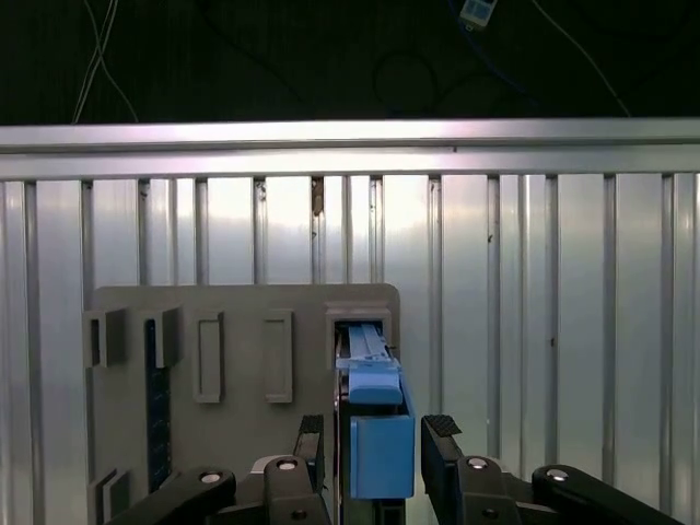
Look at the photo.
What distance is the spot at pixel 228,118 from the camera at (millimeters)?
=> ~1133 mm
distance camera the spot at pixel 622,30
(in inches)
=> ~44 in
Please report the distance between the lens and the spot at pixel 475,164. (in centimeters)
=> ~29 cm
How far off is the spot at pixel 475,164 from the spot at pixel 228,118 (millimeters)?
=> ~982 mm
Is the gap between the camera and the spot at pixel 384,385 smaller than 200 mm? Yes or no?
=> yes
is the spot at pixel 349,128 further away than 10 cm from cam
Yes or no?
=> yes
